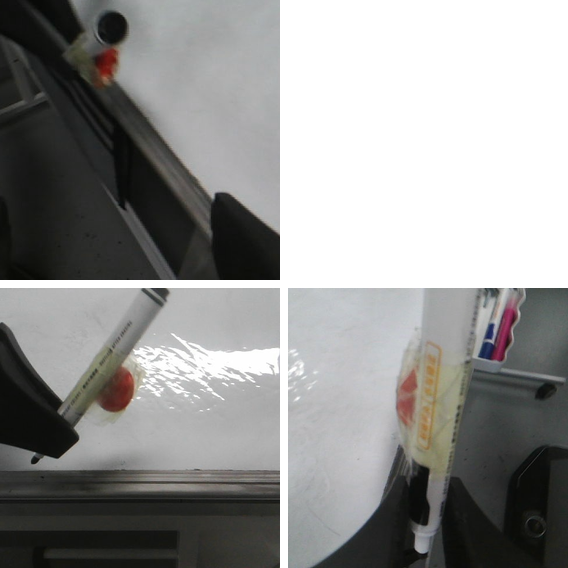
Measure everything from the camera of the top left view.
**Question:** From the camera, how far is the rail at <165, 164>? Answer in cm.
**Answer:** Approx. 27.8 centimeters.

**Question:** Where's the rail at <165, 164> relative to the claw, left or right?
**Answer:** Right.

